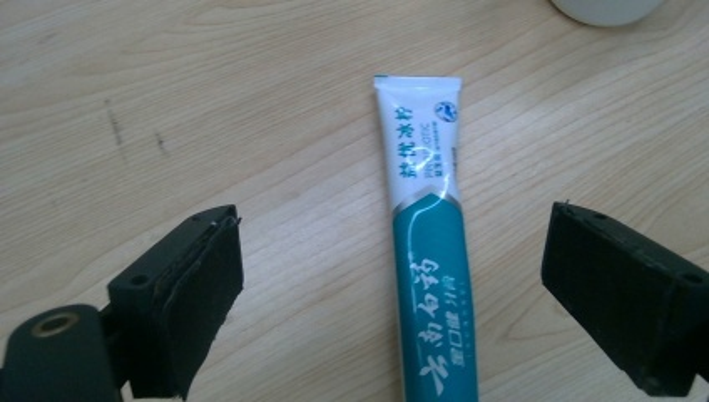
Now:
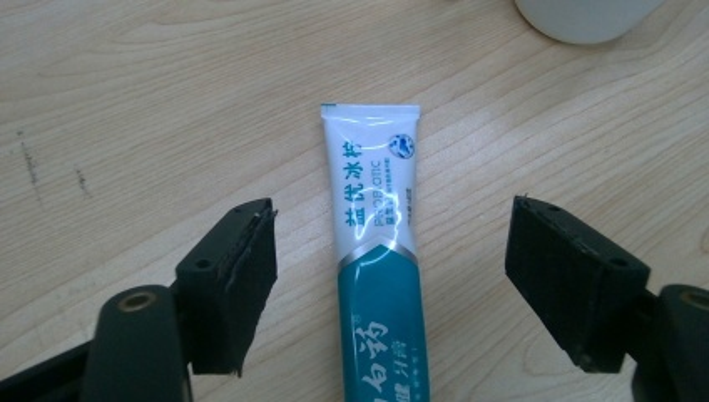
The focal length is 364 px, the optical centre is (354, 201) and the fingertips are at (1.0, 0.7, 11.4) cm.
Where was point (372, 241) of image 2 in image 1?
[424, 190]
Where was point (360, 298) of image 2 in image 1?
[415, 239]
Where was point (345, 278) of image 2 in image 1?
[400, 222]
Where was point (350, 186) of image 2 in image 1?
[403, 144]
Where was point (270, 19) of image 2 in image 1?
[325, 4]
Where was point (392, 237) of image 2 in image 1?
[441, 186]
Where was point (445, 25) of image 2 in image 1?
[482, 10]
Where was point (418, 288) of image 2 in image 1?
[463, 232]
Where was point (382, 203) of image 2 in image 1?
[431, 159]
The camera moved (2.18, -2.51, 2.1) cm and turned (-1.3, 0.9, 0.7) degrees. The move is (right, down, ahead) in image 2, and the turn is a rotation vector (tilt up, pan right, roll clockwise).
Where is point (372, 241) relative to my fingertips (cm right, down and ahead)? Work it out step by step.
Same point in image 1: (424, 190)
Lens distortion: small
With the camera's turn undone = (424, 190) rotated by (1.3, -0.9, -0.7) degrees = (418, 181)
Disparity in y = 181 - 241 = -60 px
Pixels from centre = 181 - 201 = -20 px
Depth = (focal length × move down - pixels from centre × move ahead) / disparity = (364 × (-2.51) - (-20) × 2.1) / (-60) = (-913.64 - (-42)) / (-60) = -871.64 / (-60) = 14.5 cm
Right of the camera = (x - centre x) × depth / focal length = (372 - 354) × 14.5 / 364 = 0.7 cm
Down from the camera = (y - centre y) × depth / focal length = (241 - 201) × 14.5 / 364 = 1.6 cm
Offset = (right, down, depth) - fingertips = (0.7, 1.6, 14.5) - (1.0, 0.7, 11.4) = (-0.3, 0.9, 3.1) cm
If I closed now, would that point be between the fingertips? no
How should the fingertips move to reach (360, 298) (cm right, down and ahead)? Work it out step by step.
Same point in image 1: (415, 239)
Lens distortion: small
With the camera's turn undone = (415, 239) rotated by (1.3, -0.9, -0.7) degrees = (409, 230)
Disparity in y = 230 - 298 = -68 px
Pixels from centre = 230 - 201 = 29 px
Depth = (focal length × move down - pixels from centre × move ahead) / disparity = (364 × (-2.51) - 29 × 2.1) / (-68) = (-913.64 - 60.9) / (-68) = -974.54 / (-68) = 14.3 cm
Right of the camera = (x - centre x) × depth / focal length = (360 - 354) × 14.3 / 364 = 0.2 cm
Down from the camera = (y - centre y) × depth / focal length = (298 - 201) × 14.3 / 364 = 3.8 cm
Offset = (right, down, depth) - fingertips = (0.2, 3.8, 14.3) - (1.0, 0.7, 11.4) = (-0.8, 3.1, 2.9) cm
If I closed now, would that point be between the fingertips? no
